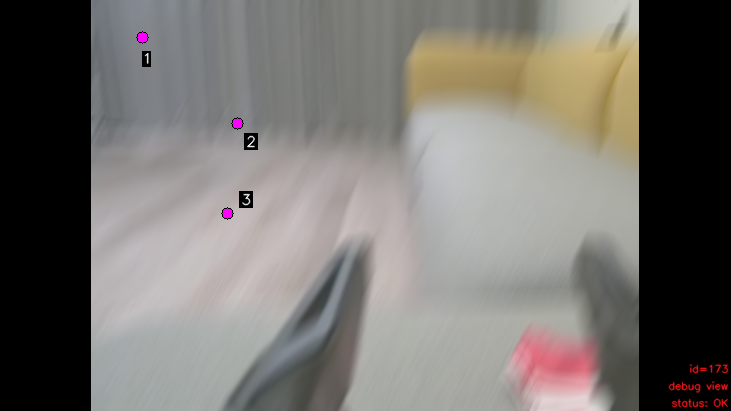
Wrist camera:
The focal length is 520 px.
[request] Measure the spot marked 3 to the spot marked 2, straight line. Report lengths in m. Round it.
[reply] about 1.8 m
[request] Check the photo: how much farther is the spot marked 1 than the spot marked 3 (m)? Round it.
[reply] about 1.6 m
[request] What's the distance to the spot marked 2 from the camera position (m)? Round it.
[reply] about 3.7 m
